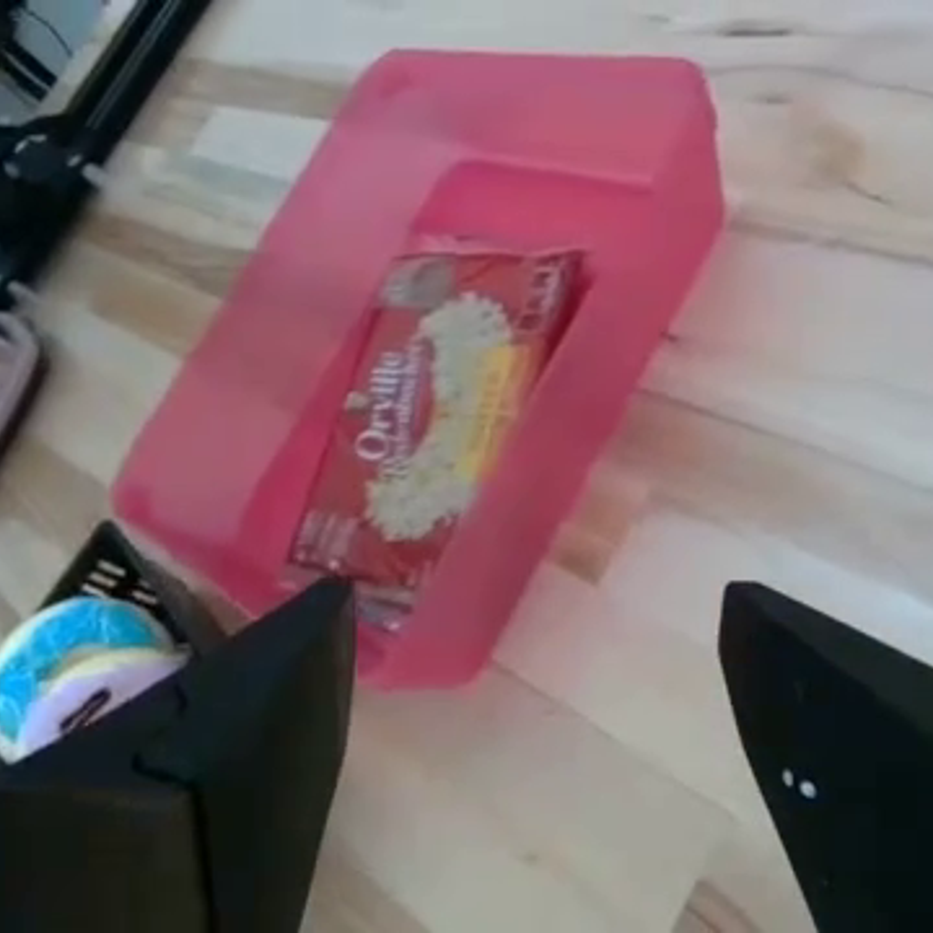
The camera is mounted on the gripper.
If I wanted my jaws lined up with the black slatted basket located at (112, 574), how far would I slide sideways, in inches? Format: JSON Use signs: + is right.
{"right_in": -7.0}
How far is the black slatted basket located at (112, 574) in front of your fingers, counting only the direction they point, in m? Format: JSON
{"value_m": 0.260}
